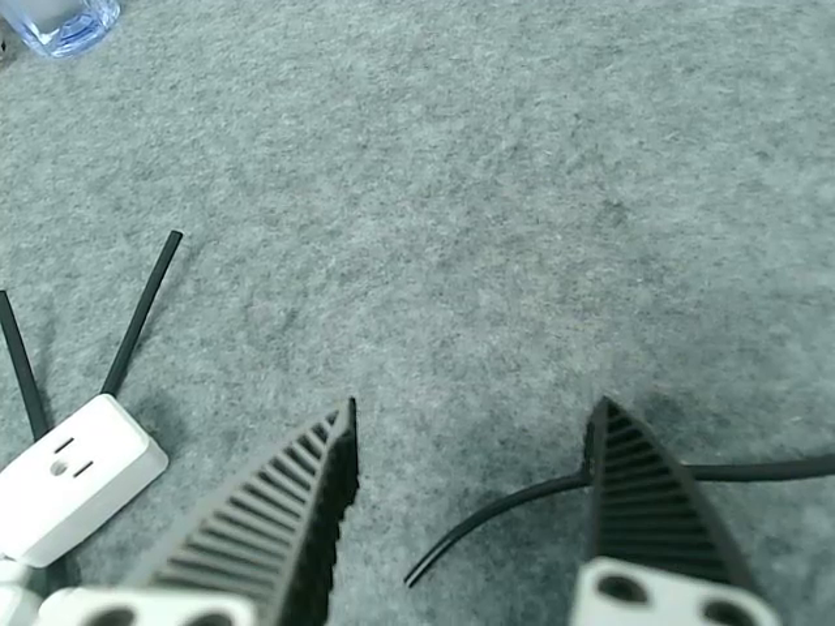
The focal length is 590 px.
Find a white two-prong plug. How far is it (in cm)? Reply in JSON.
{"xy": [97, 459], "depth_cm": 18.5}
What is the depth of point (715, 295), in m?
0.193
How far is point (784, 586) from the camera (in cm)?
14.9
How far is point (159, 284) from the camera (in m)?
0.241
